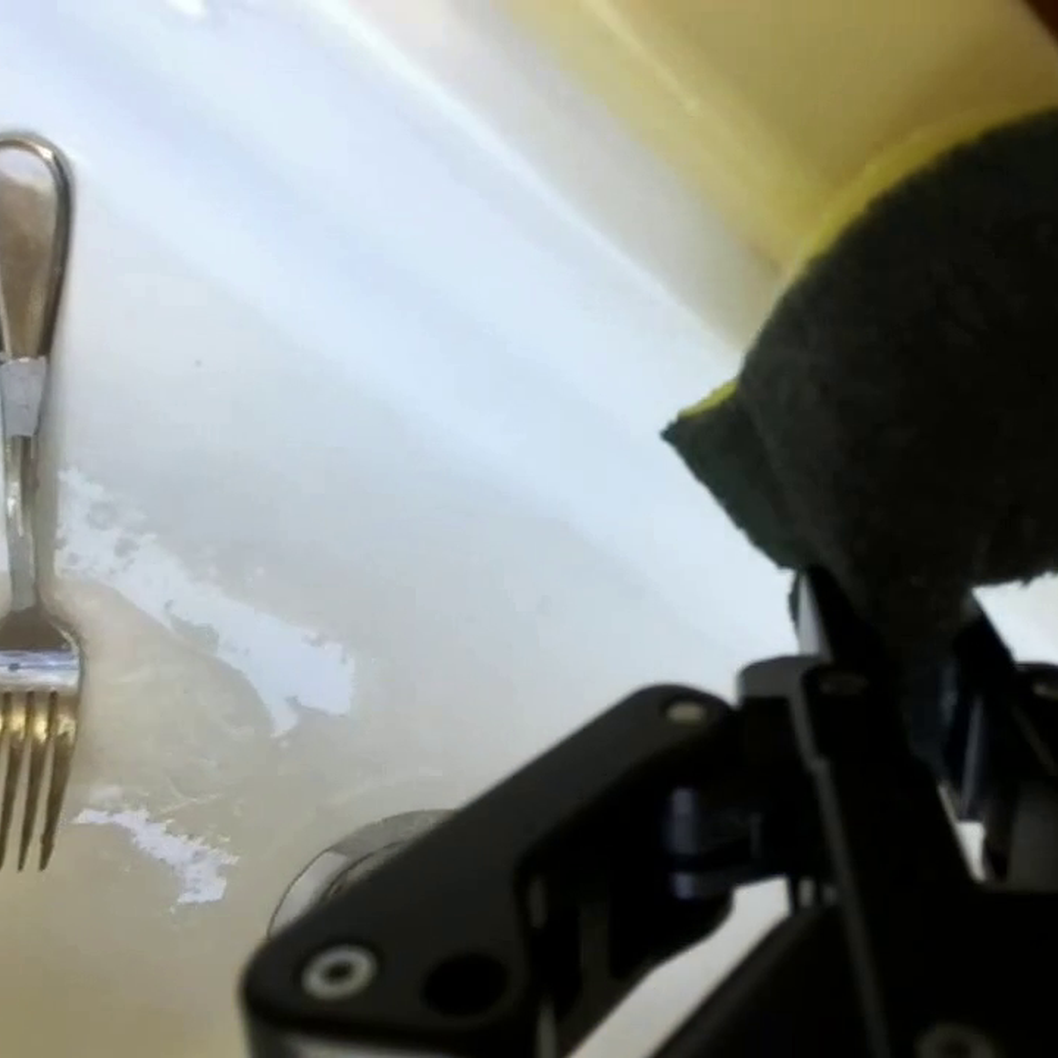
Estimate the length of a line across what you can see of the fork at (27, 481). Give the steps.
Actual span ~ 22.9 cm
Opposite edges: (26, 866), (29, 134)
Span in the image = sqrt((29 - 26)**2 + (866 - 134)**2) = 732 px
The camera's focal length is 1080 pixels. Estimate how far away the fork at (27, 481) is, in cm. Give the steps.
Depth = focal length * actual span / span in the image = 1080 * 22.9 / 732 = 33.8 cm
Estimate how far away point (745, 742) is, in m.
0.12
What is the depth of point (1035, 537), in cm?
14.0
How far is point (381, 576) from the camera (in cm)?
36.0
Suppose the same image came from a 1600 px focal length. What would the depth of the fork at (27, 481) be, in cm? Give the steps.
Depth = focal length * actual span / span in the image = 1600 * 22.9 / 732 = 50.1 cm
